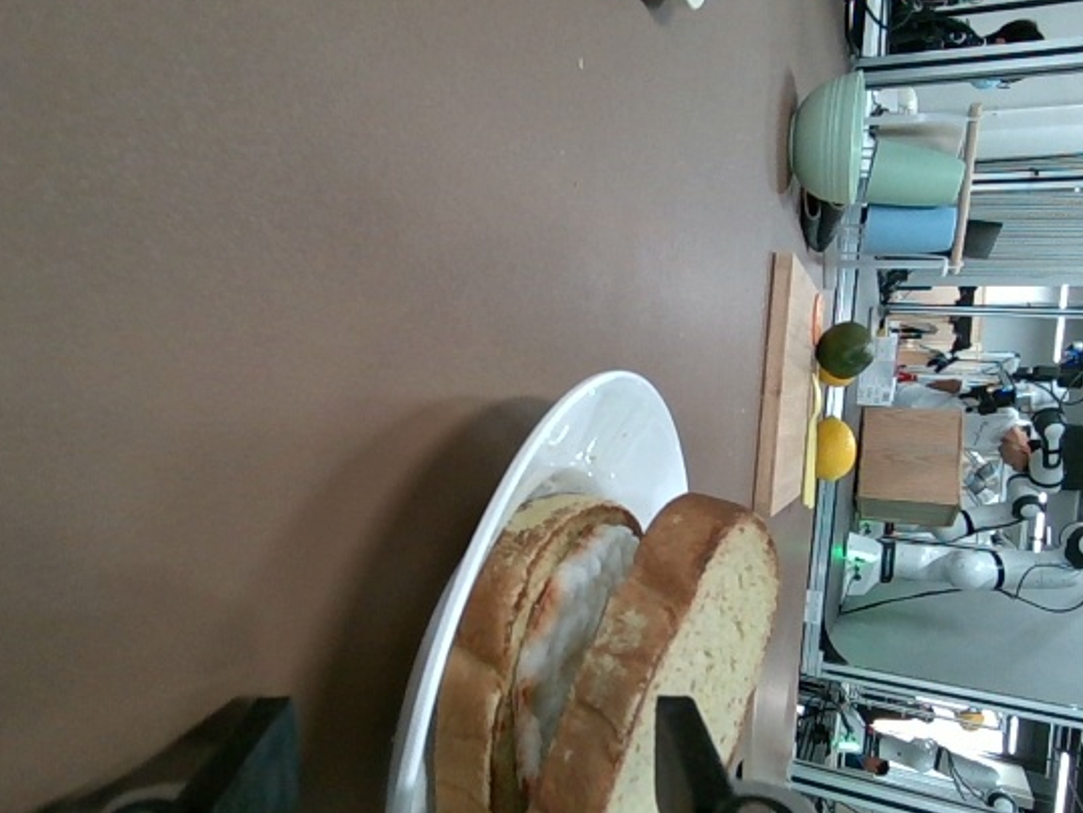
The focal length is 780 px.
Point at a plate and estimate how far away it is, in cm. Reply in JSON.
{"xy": [606, 442], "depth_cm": 25.7}
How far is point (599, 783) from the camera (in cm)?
18.2
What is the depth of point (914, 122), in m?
0.99
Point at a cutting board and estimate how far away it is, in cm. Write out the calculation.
Location: (789, 345)
Opposite edges: (777, 510), (797, 259)
Size in pixels = √((797 − 777)² + (510 − 259)²) = 252 px
Actual size ≈ 23.5 cm
Distance = focal length × actual size ÷ size in pixels = 780 × 23.5 ÷ 252 = 72.7 cm
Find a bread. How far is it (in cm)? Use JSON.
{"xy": [480, 795], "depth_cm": 19.3}
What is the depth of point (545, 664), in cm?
20.7
